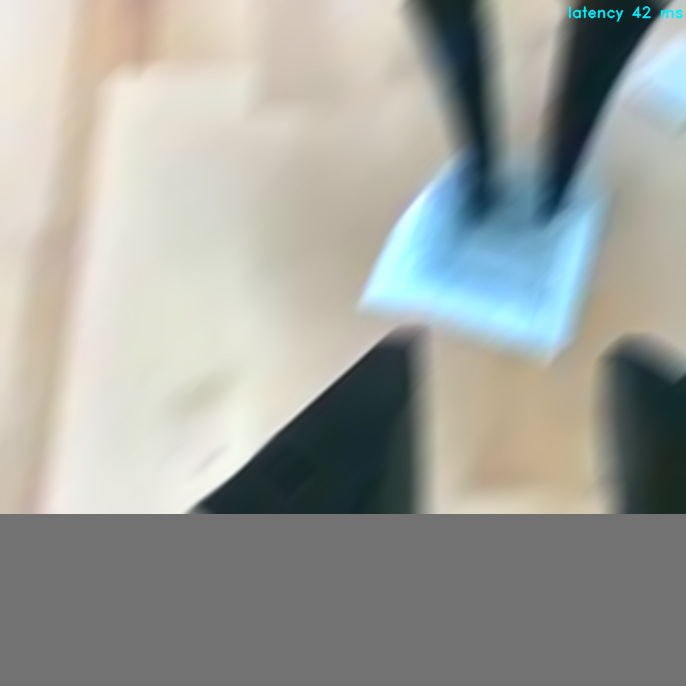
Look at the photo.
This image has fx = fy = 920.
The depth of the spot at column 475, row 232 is 24.1cm.
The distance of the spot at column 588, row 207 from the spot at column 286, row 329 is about 8.8cm.
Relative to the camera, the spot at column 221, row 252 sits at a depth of 24.0cm.
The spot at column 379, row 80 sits 27.8cm from the camera.
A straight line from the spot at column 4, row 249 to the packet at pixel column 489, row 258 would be 12.4cm long.
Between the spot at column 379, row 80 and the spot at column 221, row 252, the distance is 7.7cm.
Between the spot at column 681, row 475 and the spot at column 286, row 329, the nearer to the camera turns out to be the spot at column 681, row 475.
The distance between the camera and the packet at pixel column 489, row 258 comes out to 23.6cm.
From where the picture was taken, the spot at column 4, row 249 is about 24.2cm away.
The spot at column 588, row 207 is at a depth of 24.4cm.
